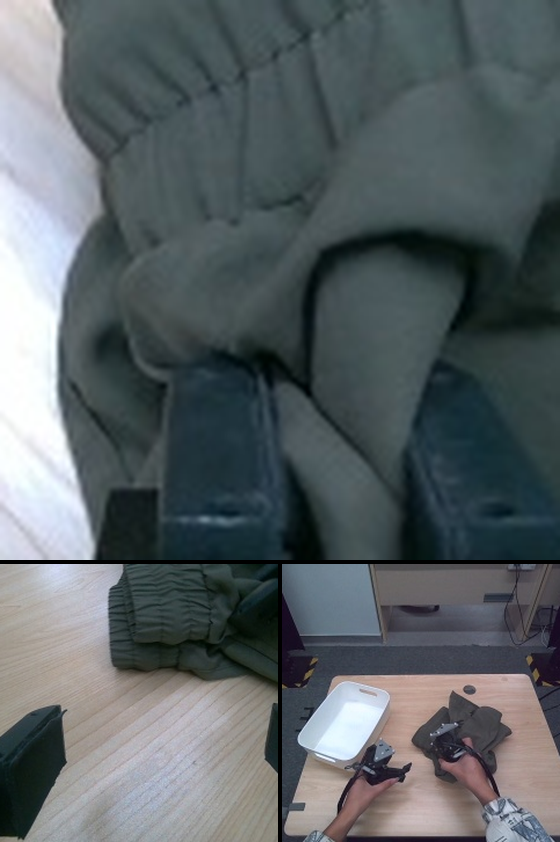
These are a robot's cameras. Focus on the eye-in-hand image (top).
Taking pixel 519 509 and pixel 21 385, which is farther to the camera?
pixel 21 385

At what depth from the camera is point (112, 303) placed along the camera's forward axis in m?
0.125

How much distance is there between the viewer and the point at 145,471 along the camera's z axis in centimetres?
11.4

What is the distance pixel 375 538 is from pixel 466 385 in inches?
0.77

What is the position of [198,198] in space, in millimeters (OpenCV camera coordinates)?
(-9, -9, 115)

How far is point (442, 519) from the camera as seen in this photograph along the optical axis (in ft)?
0.250

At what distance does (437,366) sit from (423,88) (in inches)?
1.05

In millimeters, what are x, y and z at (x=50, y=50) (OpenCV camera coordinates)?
(-36, -36, 166)

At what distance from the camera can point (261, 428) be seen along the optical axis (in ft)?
0.291

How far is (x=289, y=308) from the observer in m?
0.096

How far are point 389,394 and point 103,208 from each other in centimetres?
7.1

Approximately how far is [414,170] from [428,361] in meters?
0.017

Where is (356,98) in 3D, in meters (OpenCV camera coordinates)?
(0.007, -0.018, 0.106)

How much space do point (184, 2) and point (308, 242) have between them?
0.034 m

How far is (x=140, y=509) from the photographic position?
8.7 cm

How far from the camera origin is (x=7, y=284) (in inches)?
5.82

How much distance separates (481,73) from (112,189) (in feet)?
0.156

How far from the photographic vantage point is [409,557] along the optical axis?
8.4 centimetres

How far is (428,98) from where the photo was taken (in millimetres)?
100
